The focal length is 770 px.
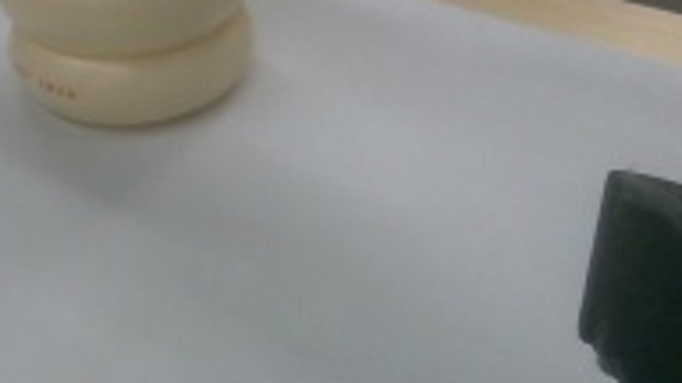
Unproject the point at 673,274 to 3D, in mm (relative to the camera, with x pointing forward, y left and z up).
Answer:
(89, -34, -8)

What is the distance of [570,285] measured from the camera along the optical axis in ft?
0.834

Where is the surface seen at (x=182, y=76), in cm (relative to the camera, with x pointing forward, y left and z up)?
(28.6, 6.0, 4.4)

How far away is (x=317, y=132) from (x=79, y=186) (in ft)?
0.312

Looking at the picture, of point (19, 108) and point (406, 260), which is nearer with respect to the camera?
point (406, 260)

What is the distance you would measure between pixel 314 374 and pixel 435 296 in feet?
0.159

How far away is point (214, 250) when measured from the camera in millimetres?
252

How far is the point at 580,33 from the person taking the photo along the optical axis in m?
0.429

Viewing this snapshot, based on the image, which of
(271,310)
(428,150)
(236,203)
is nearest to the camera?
(271,310)

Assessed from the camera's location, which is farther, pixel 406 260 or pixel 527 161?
pixel 527 161

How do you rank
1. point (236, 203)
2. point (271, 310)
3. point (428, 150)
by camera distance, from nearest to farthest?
point (271, 310)
point (236, 203)
point (428, 150)

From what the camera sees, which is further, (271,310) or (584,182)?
(584,182)

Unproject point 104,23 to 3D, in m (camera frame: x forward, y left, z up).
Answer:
(0.260, 0.083, 0.060)

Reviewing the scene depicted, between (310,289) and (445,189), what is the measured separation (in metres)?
0.070

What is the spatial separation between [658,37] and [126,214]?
30.0 cm

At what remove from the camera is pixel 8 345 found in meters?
0.214

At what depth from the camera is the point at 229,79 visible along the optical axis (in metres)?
0.306

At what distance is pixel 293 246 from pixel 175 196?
1.87 inches

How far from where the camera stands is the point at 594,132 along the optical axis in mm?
321

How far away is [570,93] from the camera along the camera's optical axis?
341 millimetres

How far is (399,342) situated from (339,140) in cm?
9.9

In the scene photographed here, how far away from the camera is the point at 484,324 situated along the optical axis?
0.781ft

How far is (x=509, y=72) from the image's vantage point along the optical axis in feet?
1.153
